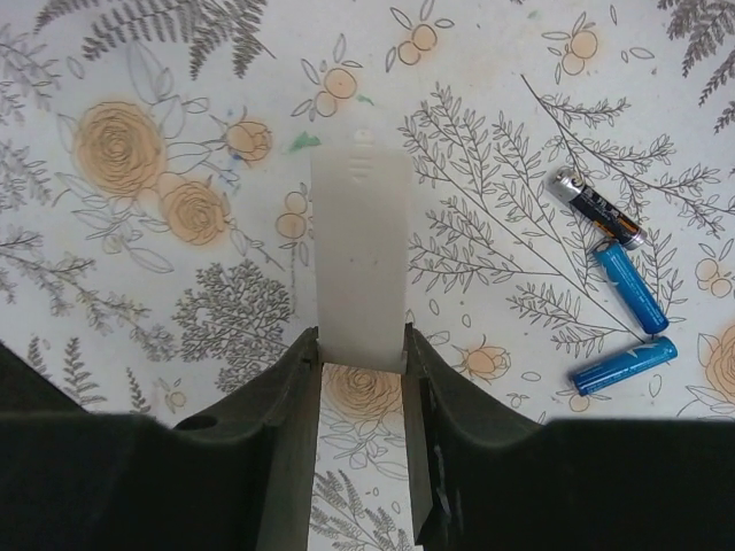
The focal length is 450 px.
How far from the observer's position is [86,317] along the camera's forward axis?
209mm

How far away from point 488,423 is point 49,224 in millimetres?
212

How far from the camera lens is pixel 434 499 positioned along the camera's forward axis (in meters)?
0.07

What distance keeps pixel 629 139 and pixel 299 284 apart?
0.15 m

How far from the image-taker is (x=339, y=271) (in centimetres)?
13.0

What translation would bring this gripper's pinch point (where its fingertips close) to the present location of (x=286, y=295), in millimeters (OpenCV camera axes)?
(-35, -12, 52)

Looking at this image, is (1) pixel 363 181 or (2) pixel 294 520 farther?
(1) pixel 363 181

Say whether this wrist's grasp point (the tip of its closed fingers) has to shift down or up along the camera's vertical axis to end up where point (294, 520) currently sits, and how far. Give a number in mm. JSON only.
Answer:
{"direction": "down", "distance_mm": 25}

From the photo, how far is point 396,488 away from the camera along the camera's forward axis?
22.0 centimetres

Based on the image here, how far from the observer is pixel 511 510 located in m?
0.04

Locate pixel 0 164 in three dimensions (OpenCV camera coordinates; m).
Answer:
(-0.161, -0.051, 0.195)

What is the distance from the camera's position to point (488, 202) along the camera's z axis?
0.611ft

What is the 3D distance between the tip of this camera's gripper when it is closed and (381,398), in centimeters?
7.0

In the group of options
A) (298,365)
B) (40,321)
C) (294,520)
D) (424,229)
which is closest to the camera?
(294,520)

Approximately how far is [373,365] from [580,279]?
4.08 inches

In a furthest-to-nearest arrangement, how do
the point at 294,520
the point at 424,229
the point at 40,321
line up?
the point at 40,321, the point at 424,229, the point at 294,520

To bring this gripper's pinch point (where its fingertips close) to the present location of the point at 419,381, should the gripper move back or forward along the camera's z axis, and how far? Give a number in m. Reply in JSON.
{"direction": "back", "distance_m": 0.052}

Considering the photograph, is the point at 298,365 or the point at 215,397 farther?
the point at 215,397

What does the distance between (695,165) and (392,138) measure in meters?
0.12

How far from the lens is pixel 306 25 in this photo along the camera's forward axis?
0.17 meters

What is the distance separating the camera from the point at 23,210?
200mm

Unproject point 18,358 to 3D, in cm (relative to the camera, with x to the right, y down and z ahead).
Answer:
(-17.1, 3.8, 21.9)

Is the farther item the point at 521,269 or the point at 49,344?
the point at 49,344

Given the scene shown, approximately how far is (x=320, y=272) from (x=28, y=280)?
0.16m

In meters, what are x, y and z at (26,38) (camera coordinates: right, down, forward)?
(-0.139, -0.099, 0.183)

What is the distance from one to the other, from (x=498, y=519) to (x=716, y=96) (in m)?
0.20

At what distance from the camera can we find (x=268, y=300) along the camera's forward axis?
7.94 inches
